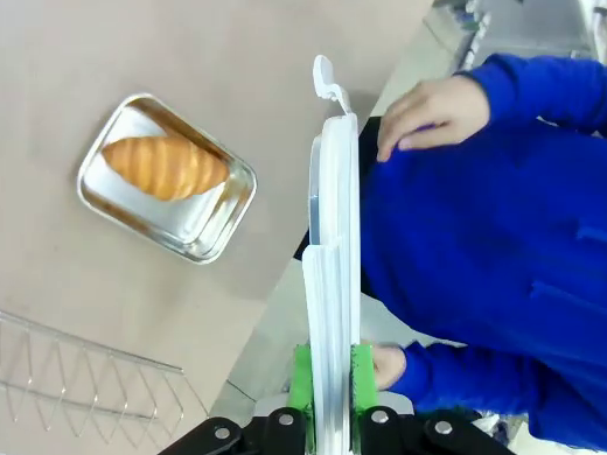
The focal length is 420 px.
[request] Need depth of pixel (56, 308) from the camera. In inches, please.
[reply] About 16.5 in
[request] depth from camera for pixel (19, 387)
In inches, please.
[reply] About 15.8 in
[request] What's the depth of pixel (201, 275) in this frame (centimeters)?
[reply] About 53.0 cm
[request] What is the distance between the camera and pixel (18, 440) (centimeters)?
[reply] About 40.5 cm
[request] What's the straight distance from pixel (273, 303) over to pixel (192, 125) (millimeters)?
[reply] About 1386 mm
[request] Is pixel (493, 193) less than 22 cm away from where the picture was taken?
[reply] No
